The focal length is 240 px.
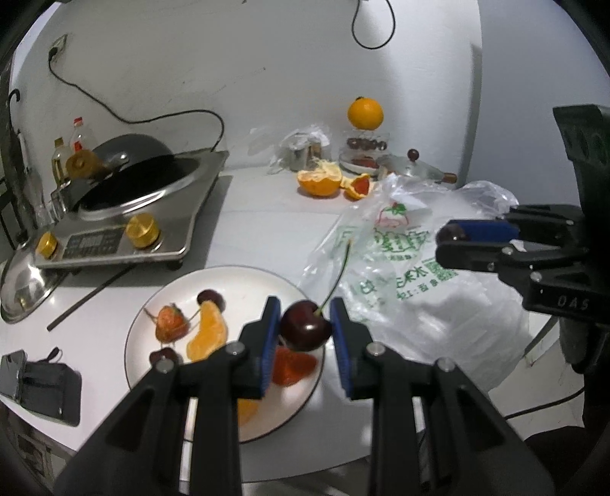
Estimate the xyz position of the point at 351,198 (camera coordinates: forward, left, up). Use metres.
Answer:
(0.478, -0.101, 0.101)

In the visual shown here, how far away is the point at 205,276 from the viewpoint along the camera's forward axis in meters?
0.24

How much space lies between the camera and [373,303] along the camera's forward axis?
25.0cm

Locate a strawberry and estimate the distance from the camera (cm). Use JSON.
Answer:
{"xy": [170, 329], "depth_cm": 18.2}

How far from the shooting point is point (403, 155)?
754 millimetres

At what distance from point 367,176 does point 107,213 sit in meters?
0.48

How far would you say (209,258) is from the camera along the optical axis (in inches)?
12.29

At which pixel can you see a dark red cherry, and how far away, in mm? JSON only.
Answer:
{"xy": [305, 331], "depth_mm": 102}

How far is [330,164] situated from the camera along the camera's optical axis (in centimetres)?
47.7

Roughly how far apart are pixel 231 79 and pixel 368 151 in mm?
430

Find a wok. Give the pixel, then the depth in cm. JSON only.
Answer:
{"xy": [125, 188], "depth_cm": 30.3}

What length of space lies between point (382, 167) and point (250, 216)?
0.989ft

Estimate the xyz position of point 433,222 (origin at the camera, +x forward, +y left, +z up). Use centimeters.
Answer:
(33.8, -21.3, 3.9)

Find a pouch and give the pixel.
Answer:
(38,385)

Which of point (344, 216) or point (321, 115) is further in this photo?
point (321, 115)

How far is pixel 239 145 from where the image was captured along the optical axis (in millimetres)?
617

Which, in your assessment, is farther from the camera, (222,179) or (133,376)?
(222,179)

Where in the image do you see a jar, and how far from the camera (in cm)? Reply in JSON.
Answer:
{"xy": [366, 144], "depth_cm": 56.5}

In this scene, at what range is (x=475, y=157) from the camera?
55.5cm

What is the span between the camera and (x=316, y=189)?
1.480ft

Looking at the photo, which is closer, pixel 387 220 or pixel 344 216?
pixel 344 216

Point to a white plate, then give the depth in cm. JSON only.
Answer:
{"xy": [236, 280], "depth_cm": 24.5}

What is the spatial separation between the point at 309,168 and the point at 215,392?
1.943ft
